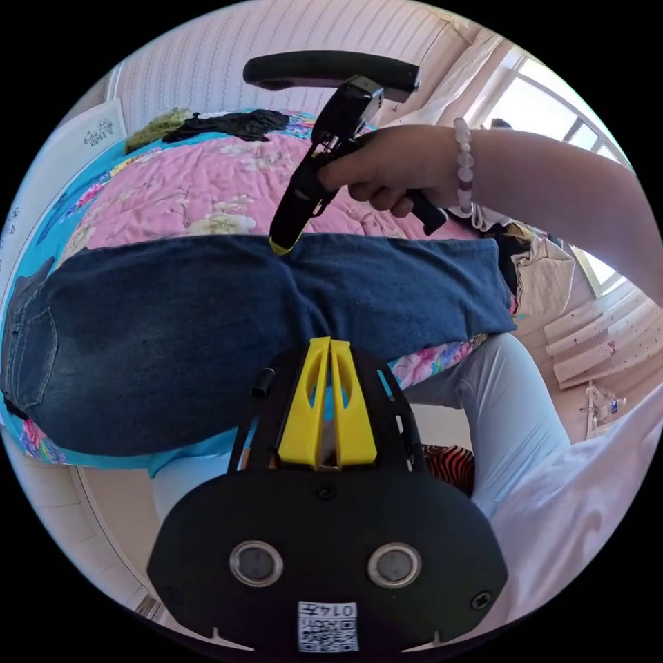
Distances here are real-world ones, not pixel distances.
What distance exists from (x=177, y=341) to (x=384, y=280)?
262mm

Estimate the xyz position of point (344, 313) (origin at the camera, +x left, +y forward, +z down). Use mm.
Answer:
(-10, 217, -27)

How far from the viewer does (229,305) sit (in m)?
0.18

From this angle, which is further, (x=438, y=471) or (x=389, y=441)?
(x=438, y=471)

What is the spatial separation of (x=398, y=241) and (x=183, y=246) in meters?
0.33

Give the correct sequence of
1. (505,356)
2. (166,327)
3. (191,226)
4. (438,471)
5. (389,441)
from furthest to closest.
(505,356) > (438,471) > (191,226) > (166,327) > (389,441)

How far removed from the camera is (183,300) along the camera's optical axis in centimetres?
16.6

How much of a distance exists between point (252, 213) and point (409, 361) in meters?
0.33

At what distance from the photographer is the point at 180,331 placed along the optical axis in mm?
157

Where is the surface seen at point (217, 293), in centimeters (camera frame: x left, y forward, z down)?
(12.3, 18.0, -4.7)

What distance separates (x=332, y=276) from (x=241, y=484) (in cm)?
21.9

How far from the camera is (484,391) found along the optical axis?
33.1 cm

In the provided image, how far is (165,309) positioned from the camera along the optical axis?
0.15 metres

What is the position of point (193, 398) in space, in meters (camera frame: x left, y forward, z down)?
(0.130, 0.145, 0.055)

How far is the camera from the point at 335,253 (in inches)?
9.69

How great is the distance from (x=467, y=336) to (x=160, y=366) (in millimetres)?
454

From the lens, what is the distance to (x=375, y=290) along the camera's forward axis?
0.25 metres

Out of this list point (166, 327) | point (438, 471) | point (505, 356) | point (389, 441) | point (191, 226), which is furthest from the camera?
point (505, 356)

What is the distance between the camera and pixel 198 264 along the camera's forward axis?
183 mm

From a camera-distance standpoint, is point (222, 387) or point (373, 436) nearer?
point (373, 436)

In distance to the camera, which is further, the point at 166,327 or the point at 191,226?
the point at 191,226

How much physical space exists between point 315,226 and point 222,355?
0.790 ft

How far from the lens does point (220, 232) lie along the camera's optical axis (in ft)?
0.72
